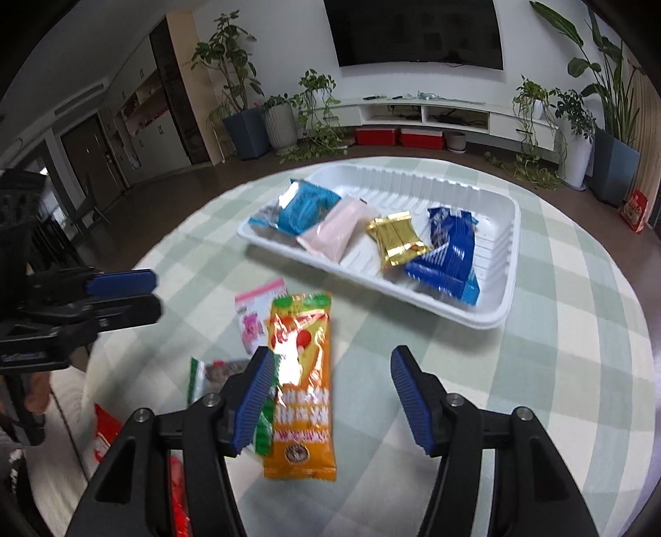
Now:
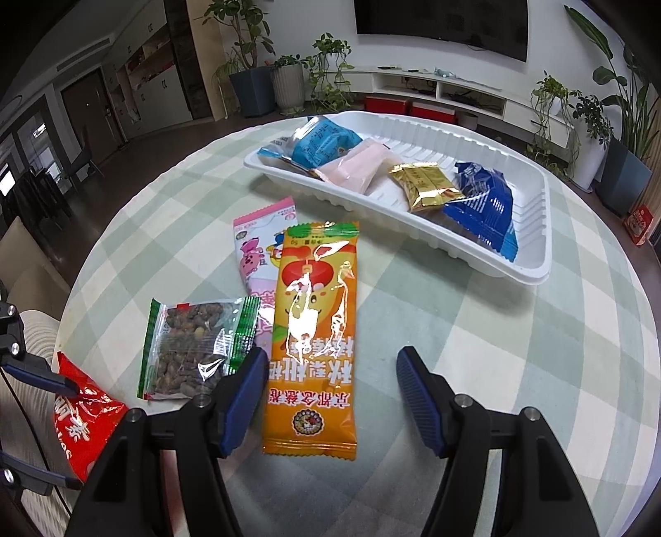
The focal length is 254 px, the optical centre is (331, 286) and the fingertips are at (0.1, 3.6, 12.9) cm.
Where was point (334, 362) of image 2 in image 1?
[314, 408]
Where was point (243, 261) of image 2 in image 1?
[245, 331]
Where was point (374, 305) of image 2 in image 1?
[350, 358]
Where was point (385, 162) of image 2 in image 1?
[360, 221]
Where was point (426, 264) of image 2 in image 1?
[396, 317]
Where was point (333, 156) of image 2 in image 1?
[314, 220]
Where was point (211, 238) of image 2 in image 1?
[215, 304]
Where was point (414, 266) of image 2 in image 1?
[385, 320]
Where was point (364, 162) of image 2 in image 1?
[340, 224]
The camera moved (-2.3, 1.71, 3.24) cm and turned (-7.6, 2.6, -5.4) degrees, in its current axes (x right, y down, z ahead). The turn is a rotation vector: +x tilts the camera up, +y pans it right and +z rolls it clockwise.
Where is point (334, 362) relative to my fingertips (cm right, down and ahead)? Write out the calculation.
Same point in image 1: (314, 408)
Lens distortion: small
With the camera's turn undone = (314, 408) rotated by (7.6, -2.6, 5.4) degrees = (294, 367)
Parallax in x = 294 - 334 = -40 px
Pixels from centre = 294 - 331 = -37 px
Depth = (focal length * move right - pixels from centre * move ahead) / parallax = (254 * (-2.3) - (-37) * 3.24) / (-40) = (-584.2 - (-119.88)) / (-40) = -464.32 / (-40) = 11.6 cm
Right of the camera = (x - centre x) * depth / focal length = (334 - 331) * 11.6 / 254 = 0.1 cm
Down from the camera = (y - centre y) * depth / focal length = (362 - 286) * 11.6 / 254 = 3.5 cm
From the fingertips = (right, down, depth) - fingertips = (0.1, 3.5, 11.6) - (0.1, 3.6, 12.9) = (0.0, -0.1, -1.3) cm
Would closing now pinch that exact spot? yes
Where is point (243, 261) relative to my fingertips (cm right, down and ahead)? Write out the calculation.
Same point in image 1: (245, 331)
Lens distortion: too large to triangulate
Estimated depth ≈ 16.0 cm
Right of the camera ≈ -5.8 cm
Down from the camera ≈ -1.7 cm
From the fingertips = (right, down, depth) - fingertips = (-5.8, -1.7, 16.0) - (0.1, 3.6, 12.9) = (-5.9, -5.3, 3.1) cm
Would closing now pinch that exact spot? no
